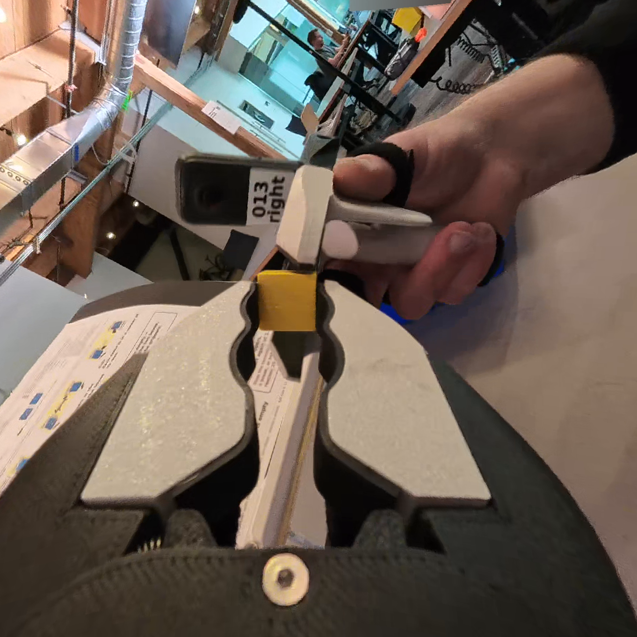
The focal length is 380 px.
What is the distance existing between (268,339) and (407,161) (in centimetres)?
24.6

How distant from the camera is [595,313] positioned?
33.6 centimetres

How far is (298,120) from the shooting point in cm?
473.3

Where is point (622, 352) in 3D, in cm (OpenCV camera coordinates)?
(22.4, 2.5, 30.2)

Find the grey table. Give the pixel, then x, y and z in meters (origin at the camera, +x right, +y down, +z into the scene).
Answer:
[598,379], at (0.211, 0.045, 0.308)

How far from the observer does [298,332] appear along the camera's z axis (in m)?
0.164

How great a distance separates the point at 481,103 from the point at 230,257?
125.24 inches

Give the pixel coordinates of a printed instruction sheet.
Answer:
(44,417)

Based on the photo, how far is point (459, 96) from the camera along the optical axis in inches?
119.54

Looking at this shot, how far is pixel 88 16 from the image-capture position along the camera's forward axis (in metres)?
3.597

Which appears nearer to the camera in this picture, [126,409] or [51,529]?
[51,529]

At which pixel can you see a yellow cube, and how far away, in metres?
(286,307), 0.128 metres

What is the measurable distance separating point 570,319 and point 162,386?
1.216ft

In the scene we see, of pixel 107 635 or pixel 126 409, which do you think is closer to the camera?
pixel 107 635

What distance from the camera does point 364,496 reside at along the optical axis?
68mm

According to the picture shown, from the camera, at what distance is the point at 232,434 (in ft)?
0.235

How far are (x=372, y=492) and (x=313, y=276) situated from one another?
7.4cm

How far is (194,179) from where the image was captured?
0.232 m

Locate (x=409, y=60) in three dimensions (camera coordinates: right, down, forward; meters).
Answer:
(0.351, -1.038, 1.540)

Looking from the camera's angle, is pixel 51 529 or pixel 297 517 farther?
pixel 297 517
